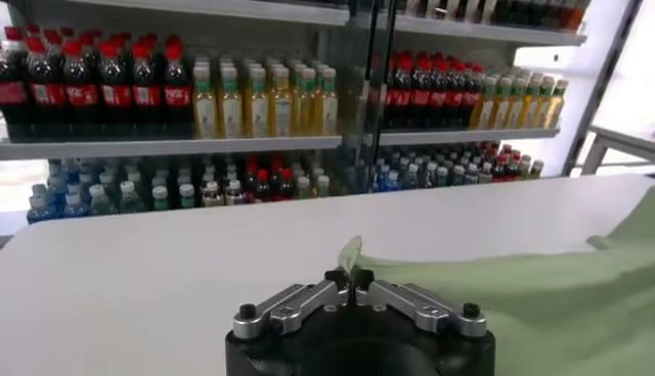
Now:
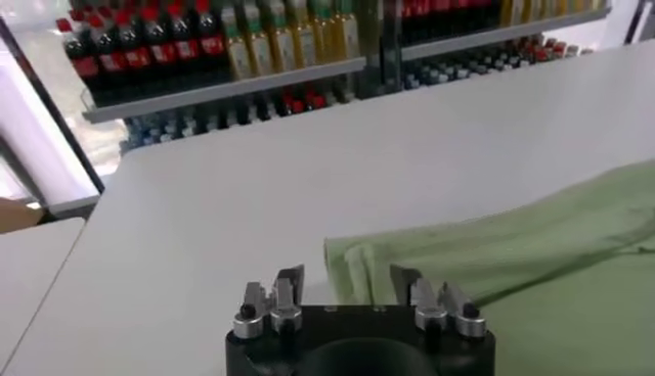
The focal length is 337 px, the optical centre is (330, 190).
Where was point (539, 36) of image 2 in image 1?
[498, 141]
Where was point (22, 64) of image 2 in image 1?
out of view
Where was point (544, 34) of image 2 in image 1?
[502, 140]
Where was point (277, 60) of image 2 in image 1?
[248, 124]
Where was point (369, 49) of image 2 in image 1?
[346, 129]
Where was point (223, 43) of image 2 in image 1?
[190, 96]
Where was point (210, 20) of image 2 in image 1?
[179, 70]
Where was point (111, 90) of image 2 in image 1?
[37, 124]
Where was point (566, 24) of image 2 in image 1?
[522, 136]
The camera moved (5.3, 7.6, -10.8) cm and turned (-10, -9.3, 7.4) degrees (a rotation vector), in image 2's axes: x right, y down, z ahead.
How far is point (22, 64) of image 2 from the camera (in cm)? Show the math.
Match in image 1: out of view, so can't triangulate
Depth ≈ 82.2 cm
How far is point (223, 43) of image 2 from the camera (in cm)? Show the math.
Match in image 1: (190, 96)
Lens distortion: small
Without the rotation = (190, 96) rotated by (10, 9.3, -7.4) degrees = (230, 52)
Shift in y = 52 - 43 = 9 px, too small to triangulate
Depth ≈ 101.3 cm
